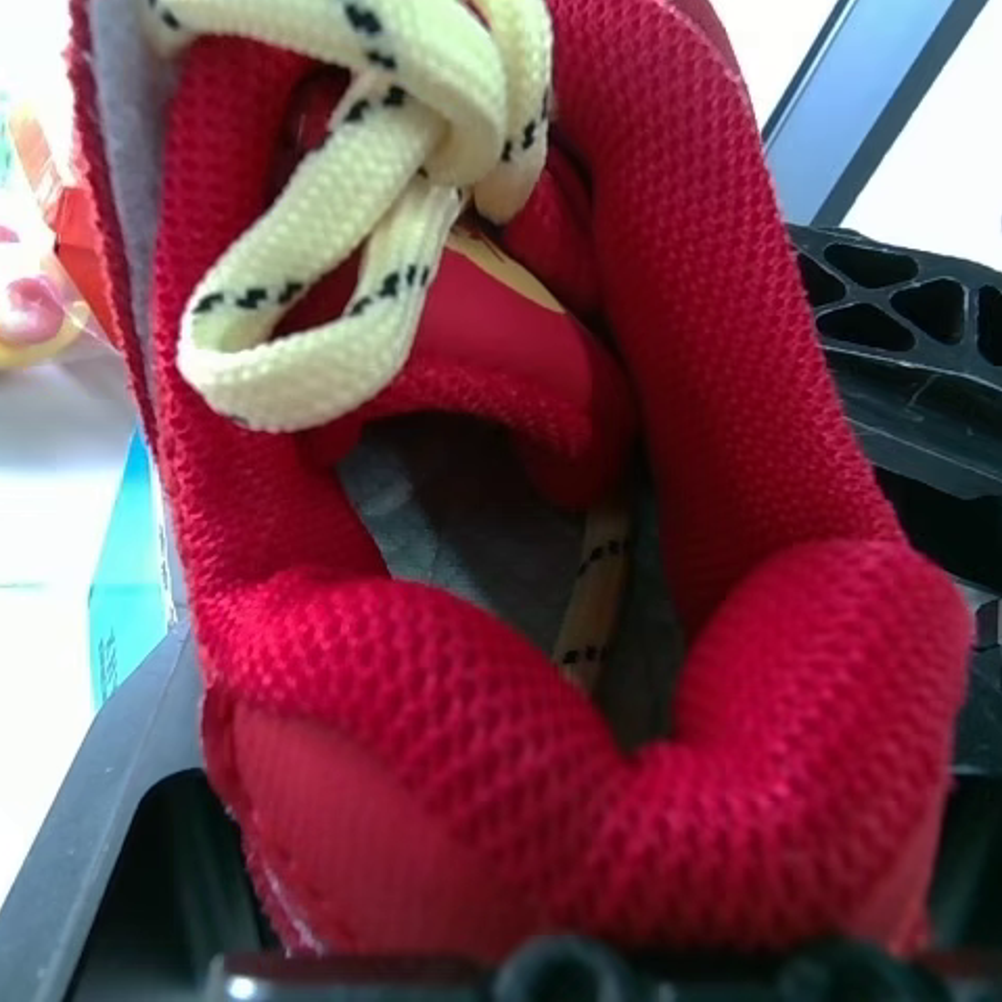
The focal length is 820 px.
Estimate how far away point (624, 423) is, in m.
0.069
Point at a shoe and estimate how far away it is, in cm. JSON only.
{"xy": [431, 793], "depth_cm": 5.1}
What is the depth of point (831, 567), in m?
0.058
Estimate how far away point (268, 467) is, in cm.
5.9
